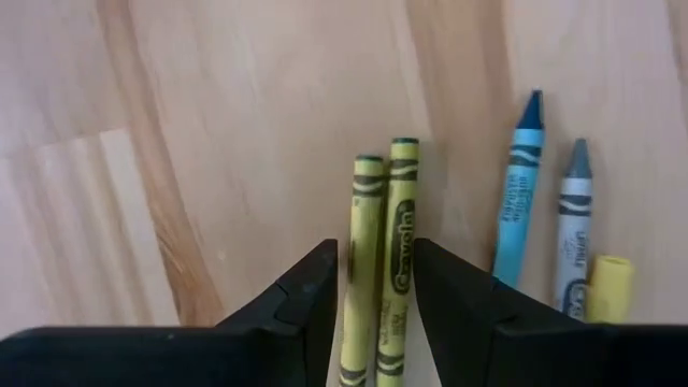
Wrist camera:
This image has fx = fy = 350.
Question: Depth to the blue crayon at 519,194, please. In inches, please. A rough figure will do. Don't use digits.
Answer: Four inches.

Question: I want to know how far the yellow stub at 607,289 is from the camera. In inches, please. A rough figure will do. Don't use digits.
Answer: Four inches.

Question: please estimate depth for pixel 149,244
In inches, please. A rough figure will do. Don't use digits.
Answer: Four inches.

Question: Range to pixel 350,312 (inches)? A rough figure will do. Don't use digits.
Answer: Four inches.

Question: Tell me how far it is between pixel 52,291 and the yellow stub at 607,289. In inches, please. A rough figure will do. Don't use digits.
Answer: Seven inches.

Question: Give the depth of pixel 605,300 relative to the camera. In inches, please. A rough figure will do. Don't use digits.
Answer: Four inches.

